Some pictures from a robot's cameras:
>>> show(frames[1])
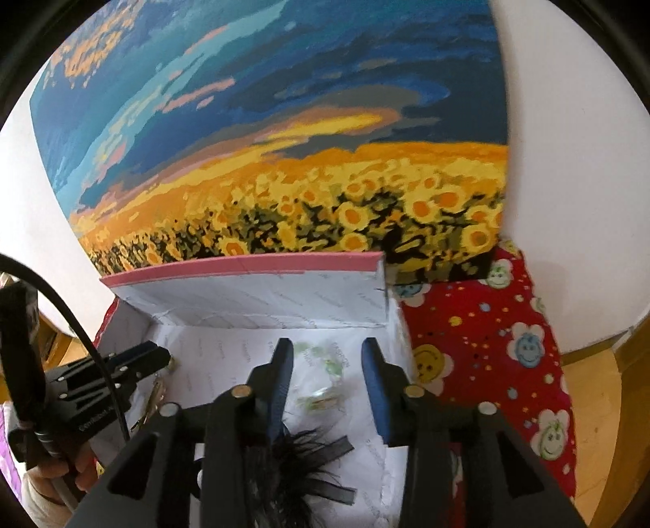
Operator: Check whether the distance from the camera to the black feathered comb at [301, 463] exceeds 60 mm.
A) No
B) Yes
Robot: B
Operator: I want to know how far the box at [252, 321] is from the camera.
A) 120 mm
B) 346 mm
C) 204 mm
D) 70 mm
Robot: C
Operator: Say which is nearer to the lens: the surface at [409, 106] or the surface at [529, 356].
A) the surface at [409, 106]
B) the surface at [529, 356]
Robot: A
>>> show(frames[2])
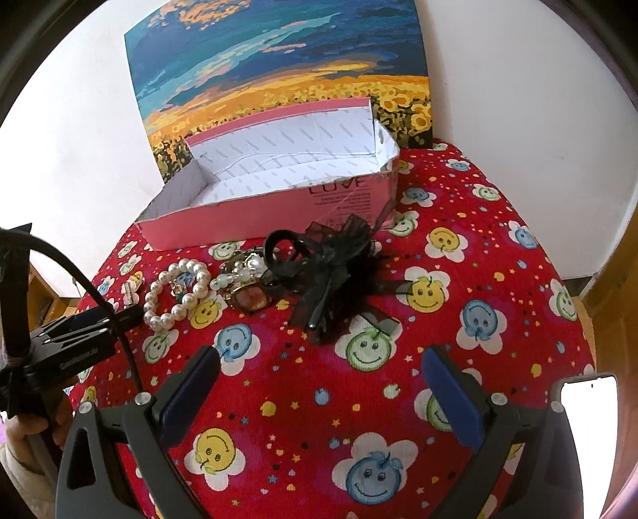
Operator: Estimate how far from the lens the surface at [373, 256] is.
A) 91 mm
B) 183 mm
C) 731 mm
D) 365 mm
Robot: B
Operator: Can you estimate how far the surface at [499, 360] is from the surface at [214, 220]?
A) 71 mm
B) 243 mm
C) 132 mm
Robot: B
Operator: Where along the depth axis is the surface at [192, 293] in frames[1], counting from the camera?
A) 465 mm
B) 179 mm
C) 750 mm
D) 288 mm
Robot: B
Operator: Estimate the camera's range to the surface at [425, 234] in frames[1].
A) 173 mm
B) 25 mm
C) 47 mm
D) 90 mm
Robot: A
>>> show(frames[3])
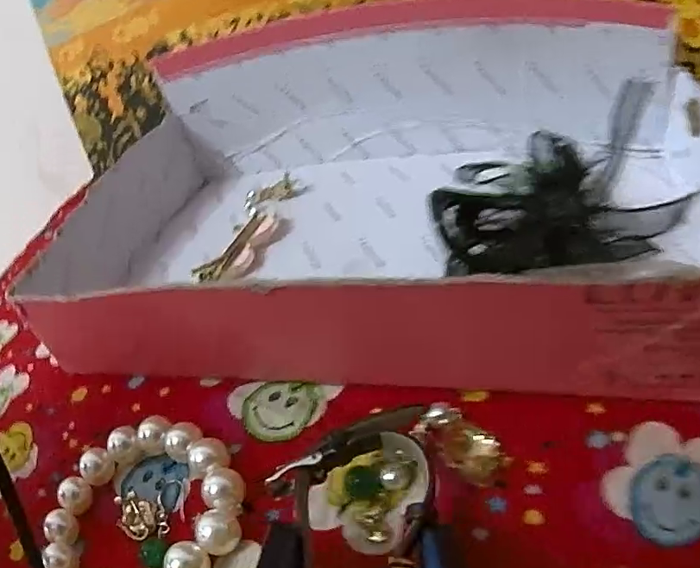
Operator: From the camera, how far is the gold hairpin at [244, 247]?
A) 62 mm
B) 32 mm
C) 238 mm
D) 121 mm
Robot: C
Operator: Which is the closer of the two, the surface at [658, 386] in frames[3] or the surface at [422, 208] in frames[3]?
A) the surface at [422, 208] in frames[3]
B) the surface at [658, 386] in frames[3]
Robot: B
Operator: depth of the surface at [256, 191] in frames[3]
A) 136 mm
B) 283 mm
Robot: B
